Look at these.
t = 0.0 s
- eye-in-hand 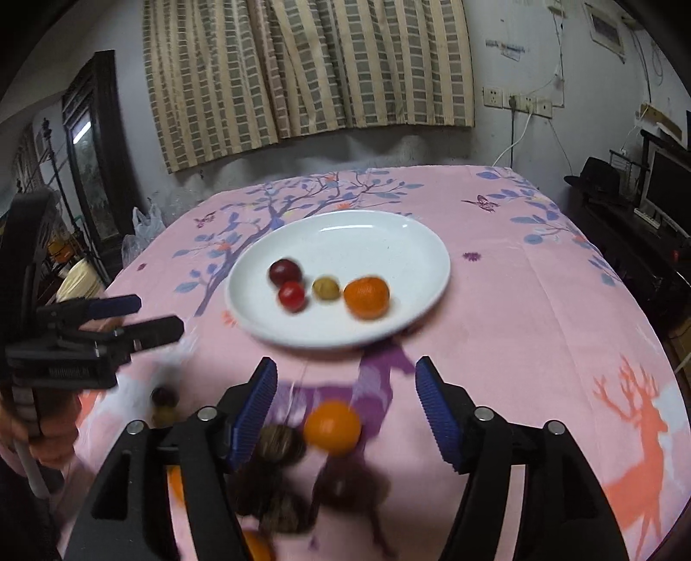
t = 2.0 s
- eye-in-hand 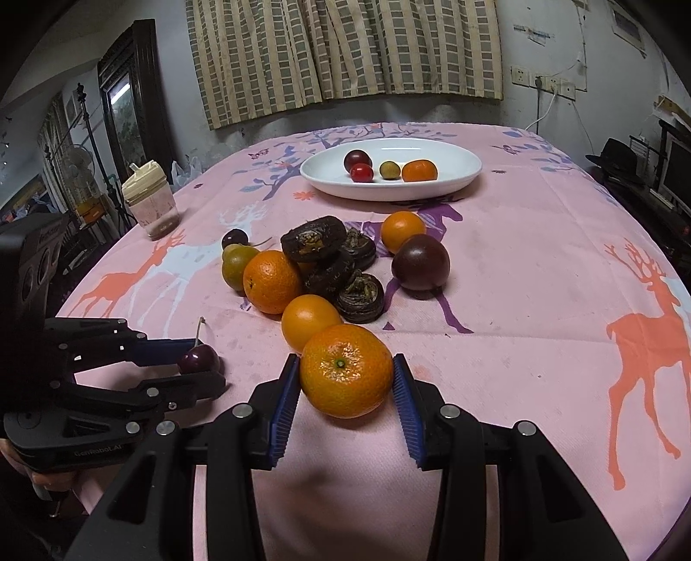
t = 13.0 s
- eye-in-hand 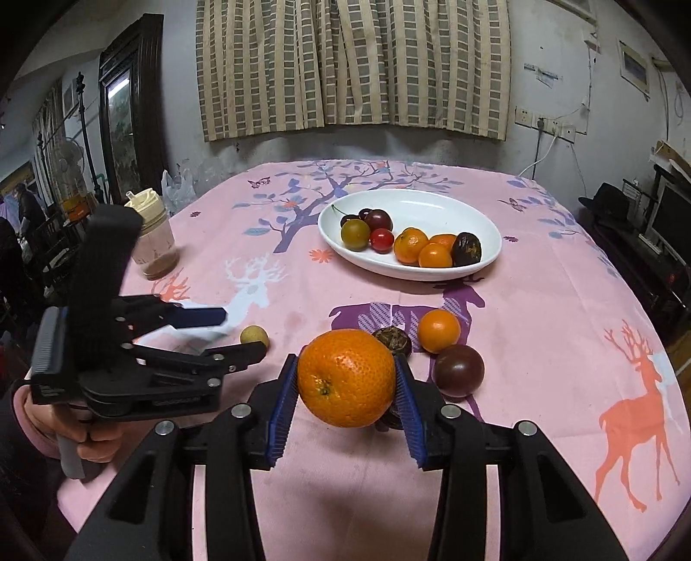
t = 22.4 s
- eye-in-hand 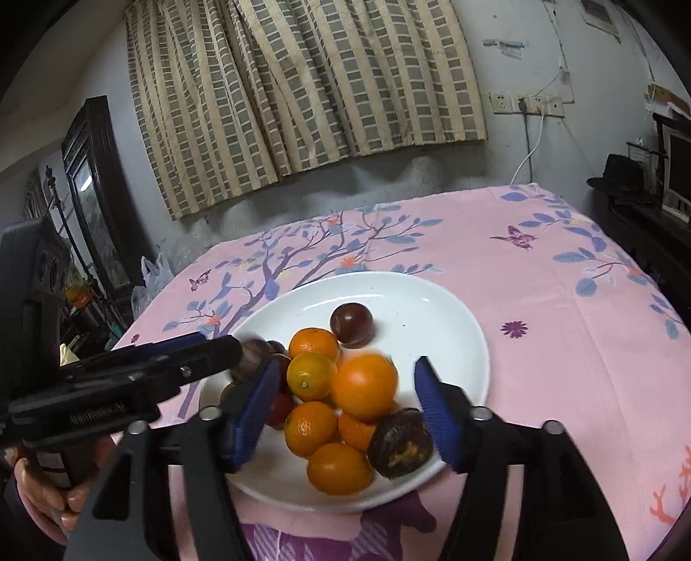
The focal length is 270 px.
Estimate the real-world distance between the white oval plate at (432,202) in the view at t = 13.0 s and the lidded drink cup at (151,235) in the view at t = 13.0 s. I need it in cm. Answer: 45.1 cm
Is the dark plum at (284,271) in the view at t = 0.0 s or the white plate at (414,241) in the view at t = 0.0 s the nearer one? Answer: the dark plum
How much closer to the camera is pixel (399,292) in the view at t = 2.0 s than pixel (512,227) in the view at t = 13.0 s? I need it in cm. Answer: 20.4 cm
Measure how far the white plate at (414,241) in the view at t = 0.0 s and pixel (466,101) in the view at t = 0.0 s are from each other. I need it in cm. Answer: 78.0 cm
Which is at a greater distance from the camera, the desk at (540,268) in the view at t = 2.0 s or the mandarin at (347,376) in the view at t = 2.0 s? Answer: the desk
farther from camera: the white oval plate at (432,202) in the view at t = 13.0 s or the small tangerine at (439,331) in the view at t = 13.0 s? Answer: the white oval plate
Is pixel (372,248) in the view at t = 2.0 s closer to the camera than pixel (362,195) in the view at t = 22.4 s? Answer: yep
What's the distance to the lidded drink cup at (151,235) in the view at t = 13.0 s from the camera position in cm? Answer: 29.2 cm
